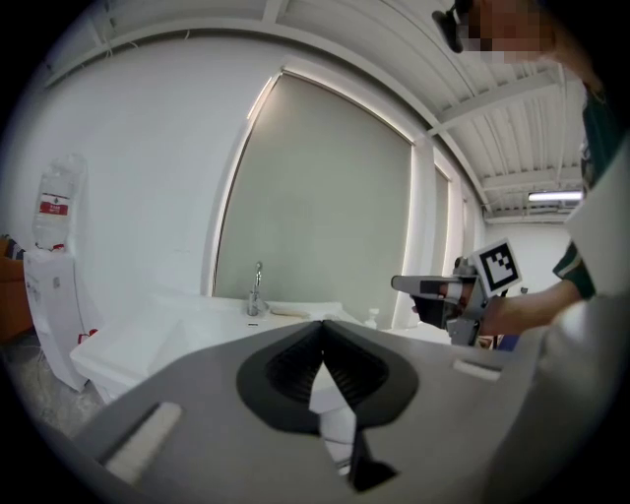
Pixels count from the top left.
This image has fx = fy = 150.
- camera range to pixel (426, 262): 125.3 cm.
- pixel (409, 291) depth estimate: 20.7 cm.
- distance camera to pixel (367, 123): 109.3 cm.
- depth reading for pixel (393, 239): 125.5 cm.
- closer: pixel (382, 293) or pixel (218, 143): Pixel (218, 143).
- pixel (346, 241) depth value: 104.2 cm.
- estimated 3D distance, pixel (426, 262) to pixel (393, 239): 43.5 cm.
